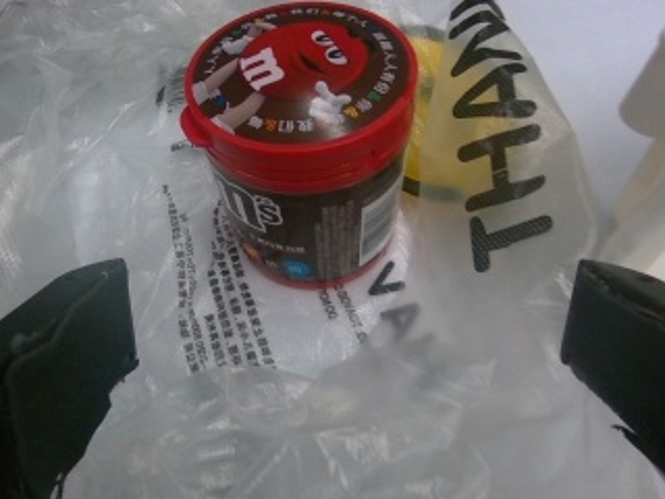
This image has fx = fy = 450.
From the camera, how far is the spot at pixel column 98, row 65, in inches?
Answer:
8.6 in.
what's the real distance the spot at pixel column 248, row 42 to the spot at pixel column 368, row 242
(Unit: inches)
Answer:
2.8 in.
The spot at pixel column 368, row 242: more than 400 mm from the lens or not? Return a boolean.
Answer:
False
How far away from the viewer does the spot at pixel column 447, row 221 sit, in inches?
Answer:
6.4 in.
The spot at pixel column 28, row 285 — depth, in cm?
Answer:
11.8 cm.
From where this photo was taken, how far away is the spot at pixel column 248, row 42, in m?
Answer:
0.125 m.
